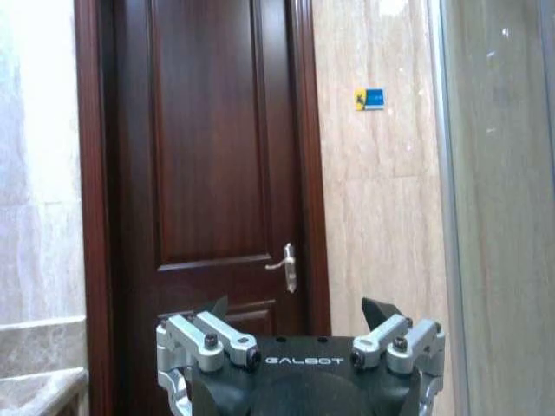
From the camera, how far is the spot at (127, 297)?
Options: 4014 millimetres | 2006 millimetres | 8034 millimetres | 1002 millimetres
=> 1002 millimetres
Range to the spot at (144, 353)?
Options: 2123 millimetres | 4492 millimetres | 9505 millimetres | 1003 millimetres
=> 1003 millimetres
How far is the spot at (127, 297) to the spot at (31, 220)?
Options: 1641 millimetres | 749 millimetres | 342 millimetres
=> 342 millimetres
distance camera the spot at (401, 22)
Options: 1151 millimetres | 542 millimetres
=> 1151 millimetres
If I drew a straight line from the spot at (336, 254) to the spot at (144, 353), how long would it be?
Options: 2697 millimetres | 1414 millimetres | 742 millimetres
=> 742 millimetres
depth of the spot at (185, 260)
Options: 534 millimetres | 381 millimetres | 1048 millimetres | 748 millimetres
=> 1048 millimetres
